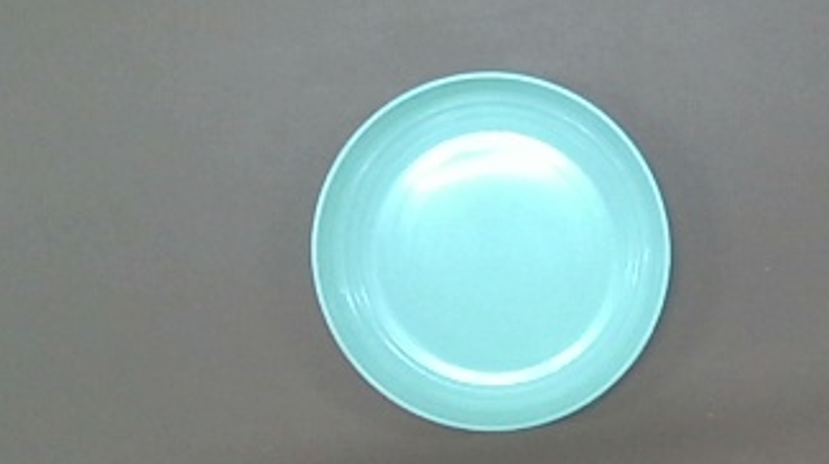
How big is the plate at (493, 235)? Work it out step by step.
Real size ≈ 19.7 cm
Opposite edges: (491, 72), (491, 429)
Size in the image = 429 - 72 = 357 px
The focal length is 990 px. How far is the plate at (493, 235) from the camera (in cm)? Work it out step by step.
Distance from the camera = focal length * real size / size in the image = 990 * 19.7 / 357 = 54.6 cm
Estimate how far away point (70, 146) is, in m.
0.562
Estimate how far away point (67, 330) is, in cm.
57.4
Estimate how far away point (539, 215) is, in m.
0.561
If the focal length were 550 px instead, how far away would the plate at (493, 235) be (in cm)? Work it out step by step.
Distance from the camera = focal length * real size / size in the image = 550 * 19.7 / 357 = 30.4 cm
